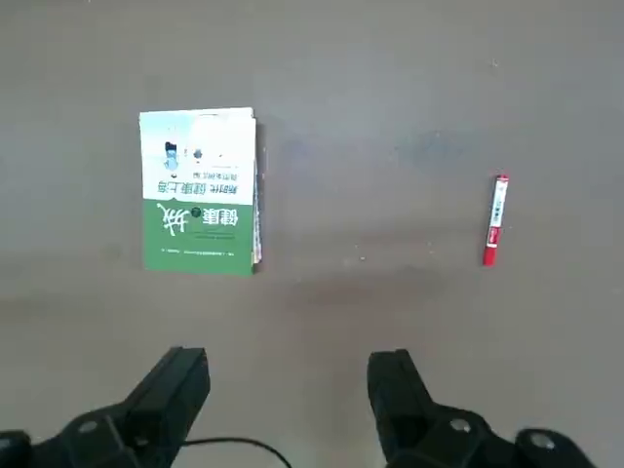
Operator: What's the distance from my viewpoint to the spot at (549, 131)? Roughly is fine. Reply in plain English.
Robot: 0.56 m.
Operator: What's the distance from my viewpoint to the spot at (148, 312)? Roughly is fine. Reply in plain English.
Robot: 0.66 m.
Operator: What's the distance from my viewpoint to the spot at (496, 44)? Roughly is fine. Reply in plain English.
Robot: 0.55 m.
